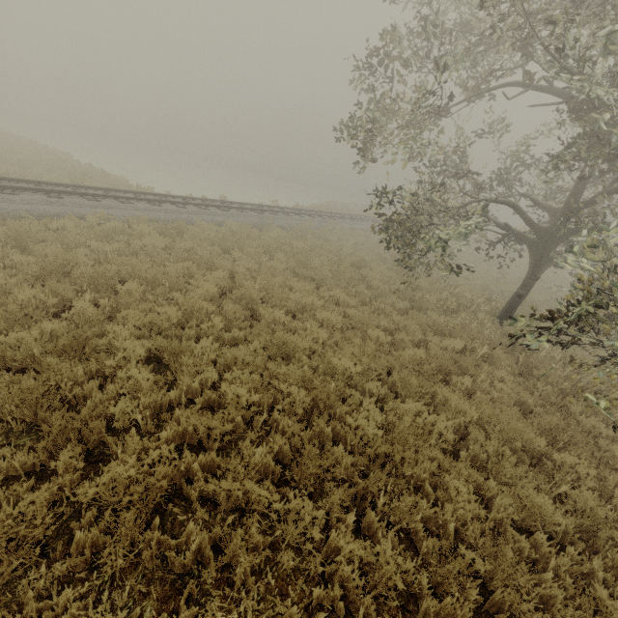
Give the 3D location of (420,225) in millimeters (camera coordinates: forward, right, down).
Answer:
(9094, 3282, -2458)

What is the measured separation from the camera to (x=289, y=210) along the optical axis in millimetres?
23094

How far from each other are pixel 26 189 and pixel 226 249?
733 cm

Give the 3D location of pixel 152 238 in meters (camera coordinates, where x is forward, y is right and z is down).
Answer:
(10.50, -5.33, -2.38)

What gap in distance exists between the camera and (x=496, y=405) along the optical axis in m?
6.20

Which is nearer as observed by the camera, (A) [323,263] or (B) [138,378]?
(B) [138,378]

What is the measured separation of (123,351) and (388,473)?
4.71 meters

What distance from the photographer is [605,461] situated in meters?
5.56

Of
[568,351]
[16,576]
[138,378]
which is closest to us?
[16,576]

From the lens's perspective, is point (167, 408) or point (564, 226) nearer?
point (167, 408)

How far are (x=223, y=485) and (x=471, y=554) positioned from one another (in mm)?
2866

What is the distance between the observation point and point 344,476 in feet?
13.8

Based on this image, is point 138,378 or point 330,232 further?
point 330,232

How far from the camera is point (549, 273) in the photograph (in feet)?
85.4

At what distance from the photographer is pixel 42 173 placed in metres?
16.4

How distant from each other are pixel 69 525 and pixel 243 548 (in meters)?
1.82

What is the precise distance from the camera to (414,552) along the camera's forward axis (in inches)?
145

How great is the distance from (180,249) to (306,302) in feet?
16.5

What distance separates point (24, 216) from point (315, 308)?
9.76 m

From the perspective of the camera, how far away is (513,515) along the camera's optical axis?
416 centimetres

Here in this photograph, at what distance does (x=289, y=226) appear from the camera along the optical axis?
18.5 meters

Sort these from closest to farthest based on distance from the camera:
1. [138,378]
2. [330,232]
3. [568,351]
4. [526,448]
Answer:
1. [138,378]
2. [526,448]
3. [568,351]
4. [330,232]

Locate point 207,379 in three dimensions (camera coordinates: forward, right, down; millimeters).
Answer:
(5223, -1722, 1200)
